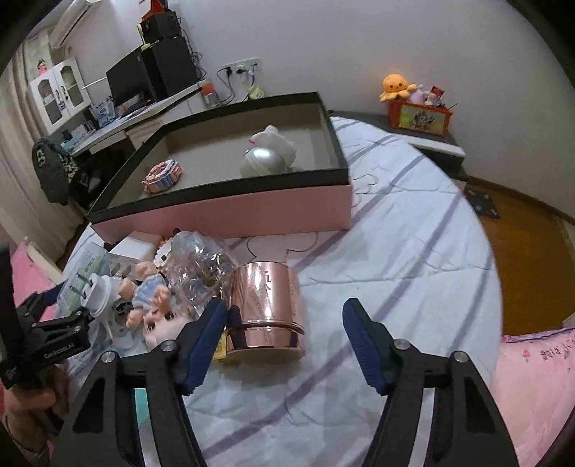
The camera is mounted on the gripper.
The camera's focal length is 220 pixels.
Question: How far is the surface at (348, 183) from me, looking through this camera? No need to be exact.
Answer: 6in

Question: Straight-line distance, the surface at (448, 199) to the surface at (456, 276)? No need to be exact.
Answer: 4in

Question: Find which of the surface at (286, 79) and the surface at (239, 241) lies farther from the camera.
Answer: The surface at (286, 79)

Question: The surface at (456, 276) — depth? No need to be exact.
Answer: 5in

